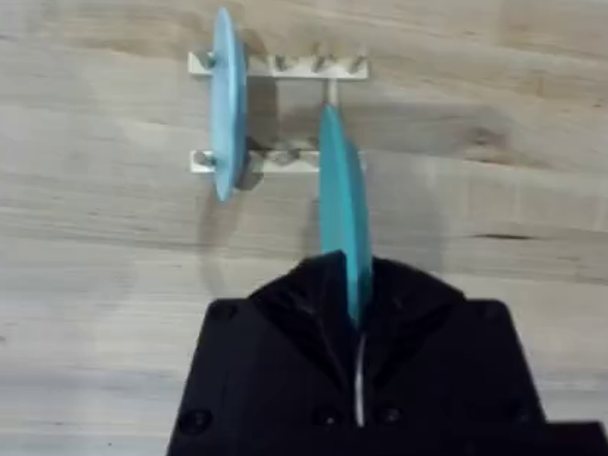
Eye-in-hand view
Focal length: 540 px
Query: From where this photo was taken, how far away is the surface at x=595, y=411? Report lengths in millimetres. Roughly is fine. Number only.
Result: 451
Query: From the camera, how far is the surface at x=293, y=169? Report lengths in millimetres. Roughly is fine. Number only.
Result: 390
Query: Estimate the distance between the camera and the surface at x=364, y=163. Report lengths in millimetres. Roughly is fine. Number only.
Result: 410
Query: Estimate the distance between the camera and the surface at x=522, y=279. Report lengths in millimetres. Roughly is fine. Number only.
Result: 430
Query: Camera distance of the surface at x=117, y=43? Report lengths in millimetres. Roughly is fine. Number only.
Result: 387
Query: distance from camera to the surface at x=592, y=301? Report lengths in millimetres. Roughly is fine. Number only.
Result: 438
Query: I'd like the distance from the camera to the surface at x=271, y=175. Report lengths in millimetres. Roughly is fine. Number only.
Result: 405
